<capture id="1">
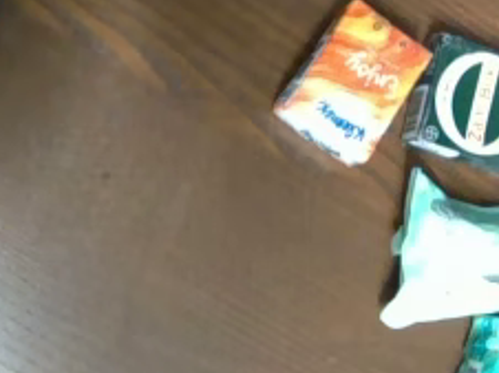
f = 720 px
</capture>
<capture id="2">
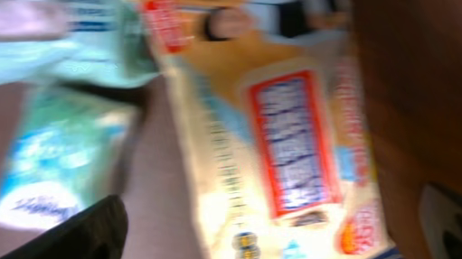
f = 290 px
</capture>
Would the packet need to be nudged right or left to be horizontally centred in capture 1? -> left
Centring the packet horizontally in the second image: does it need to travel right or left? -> right
